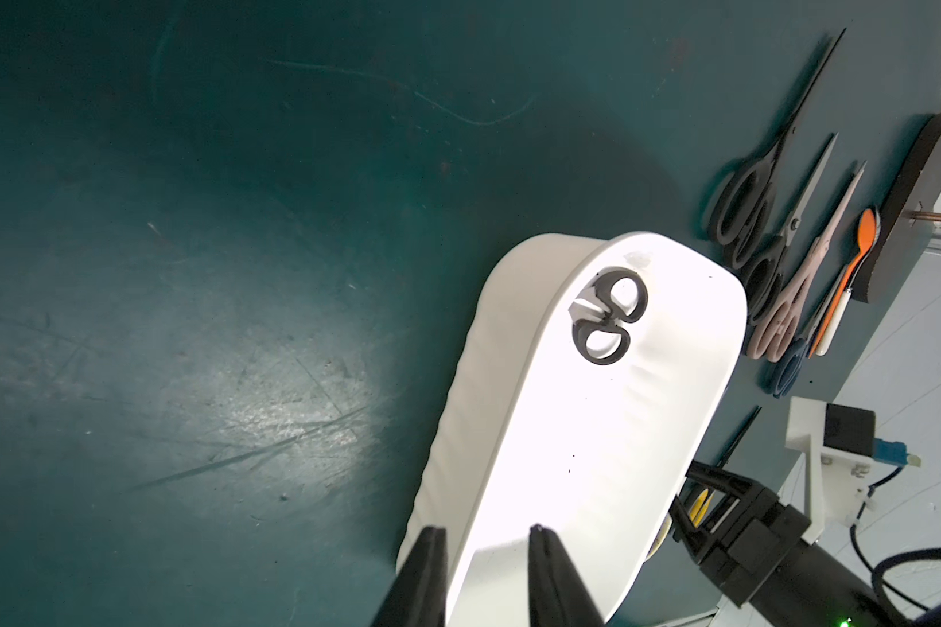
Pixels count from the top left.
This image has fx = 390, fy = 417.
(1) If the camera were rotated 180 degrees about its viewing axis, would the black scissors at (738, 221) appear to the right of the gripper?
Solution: No.
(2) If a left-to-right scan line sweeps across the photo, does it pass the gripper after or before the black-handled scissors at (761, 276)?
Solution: Before.
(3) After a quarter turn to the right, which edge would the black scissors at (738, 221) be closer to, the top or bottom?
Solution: Bottom.
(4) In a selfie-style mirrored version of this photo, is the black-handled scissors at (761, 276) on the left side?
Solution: Yes.
